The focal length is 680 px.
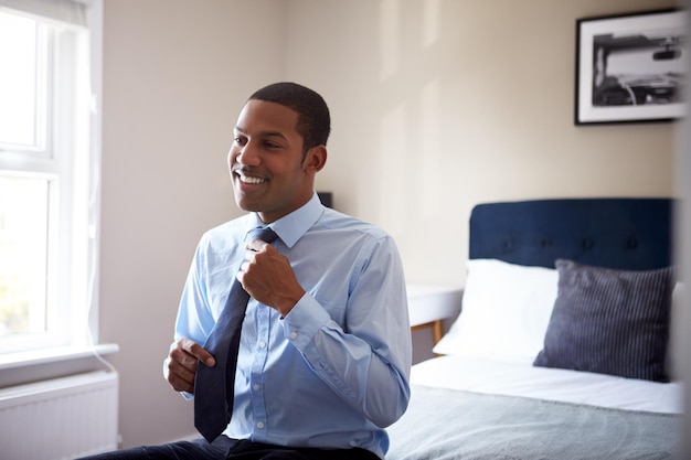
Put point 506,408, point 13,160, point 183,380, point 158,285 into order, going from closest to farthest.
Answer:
point 183,380, point 506,408, point 13,160, point 158,285

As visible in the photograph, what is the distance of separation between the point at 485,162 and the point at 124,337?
193 cm

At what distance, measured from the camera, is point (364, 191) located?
12.7 ft

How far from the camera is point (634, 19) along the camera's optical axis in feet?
9.94

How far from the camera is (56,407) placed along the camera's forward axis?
2.65 metres

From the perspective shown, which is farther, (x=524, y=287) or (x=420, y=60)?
(x=420, y=60)

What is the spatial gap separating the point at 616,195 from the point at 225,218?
77.5 inches

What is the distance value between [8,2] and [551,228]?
97.4 inches

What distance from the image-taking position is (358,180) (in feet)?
12.7

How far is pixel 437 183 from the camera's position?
359 centimetres

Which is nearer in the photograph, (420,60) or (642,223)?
(642,223)

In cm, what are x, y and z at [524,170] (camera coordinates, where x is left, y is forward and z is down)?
(-87, 333, -29)

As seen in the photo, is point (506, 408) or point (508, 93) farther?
point (508, 93)

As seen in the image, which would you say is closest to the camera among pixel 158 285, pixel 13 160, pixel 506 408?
pixel 506 408

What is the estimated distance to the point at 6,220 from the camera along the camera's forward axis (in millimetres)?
2801

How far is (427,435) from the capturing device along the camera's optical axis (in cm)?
179

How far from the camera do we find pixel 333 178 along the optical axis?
3961 millimetres

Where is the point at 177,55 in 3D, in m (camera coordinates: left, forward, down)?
(0.83, 3.38, -0.86)

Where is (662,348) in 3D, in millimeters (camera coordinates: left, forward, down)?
(-1150, 2480, 428)

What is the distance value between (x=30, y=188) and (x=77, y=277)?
42 cm

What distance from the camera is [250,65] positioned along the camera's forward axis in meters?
3.82

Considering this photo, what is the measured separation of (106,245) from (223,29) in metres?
1.35

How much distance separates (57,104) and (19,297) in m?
0.83
